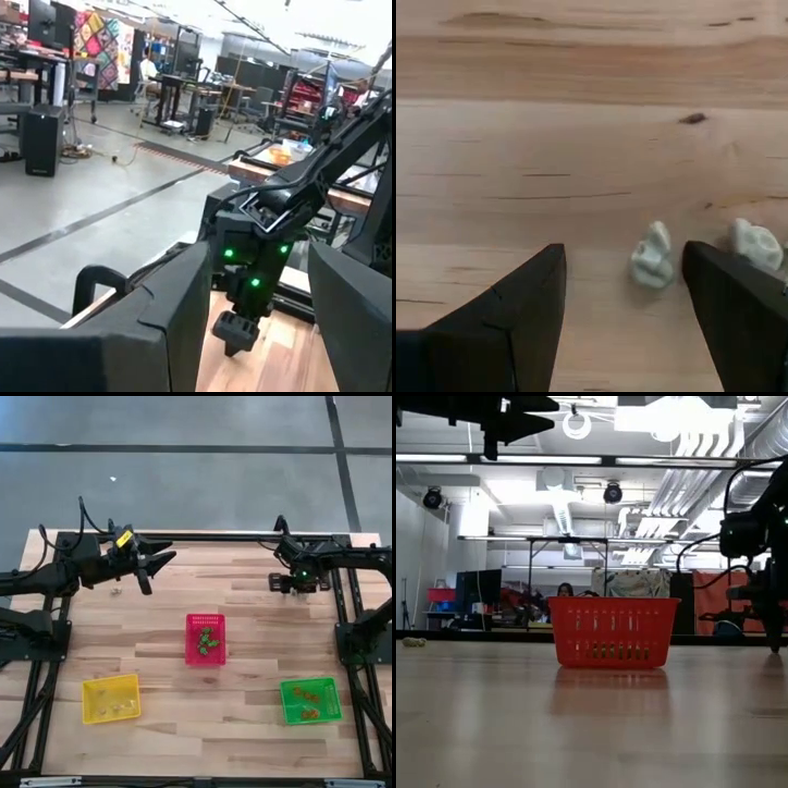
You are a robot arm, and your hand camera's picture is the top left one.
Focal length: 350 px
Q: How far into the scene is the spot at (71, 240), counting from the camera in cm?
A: Approx. 246.7 centimeters
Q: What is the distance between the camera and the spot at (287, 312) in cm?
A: Approx. 64.7 centimeters
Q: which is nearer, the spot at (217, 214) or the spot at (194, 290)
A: The spot at (194, 290)
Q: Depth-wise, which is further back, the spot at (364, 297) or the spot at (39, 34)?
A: The spot at (39, 34)
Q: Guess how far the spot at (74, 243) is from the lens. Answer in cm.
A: Approx. 243.1 centimeters
